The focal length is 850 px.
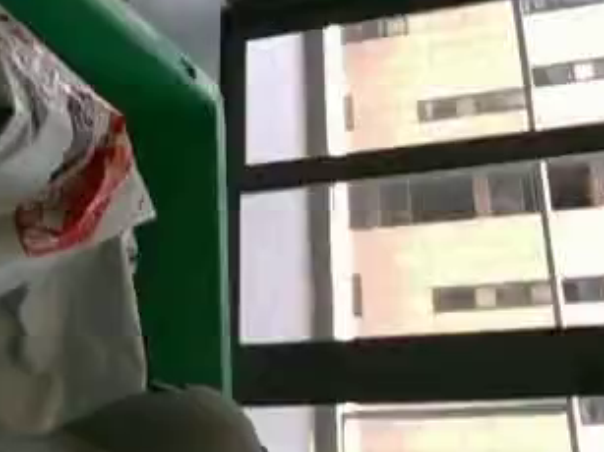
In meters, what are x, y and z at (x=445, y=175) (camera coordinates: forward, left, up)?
(1.362, -0.227, 0.082)

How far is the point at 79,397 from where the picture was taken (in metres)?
0.280

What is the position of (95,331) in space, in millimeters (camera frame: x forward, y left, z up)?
(278, 68, -34)

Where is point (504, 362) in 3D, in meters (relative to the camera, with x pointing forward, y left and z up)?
(1.241, -0.286, -0.192)

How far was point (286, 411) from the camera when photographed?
134.0cm

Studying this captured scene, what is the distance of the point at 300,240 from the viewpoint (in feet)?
4.634

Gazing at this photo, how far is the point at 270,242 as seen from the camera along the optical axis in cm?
142.6

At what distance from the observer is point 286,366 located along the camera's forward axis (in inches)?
52.85

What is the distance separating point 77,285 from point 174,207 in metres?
0.090

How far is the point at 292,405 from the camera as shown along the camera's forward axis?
1.329 meters

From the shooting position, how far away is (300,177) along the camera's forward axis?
4.684 feet

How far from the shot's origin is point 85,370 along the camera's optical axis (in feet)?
0.916

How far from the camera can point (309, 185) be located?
142.8 cm
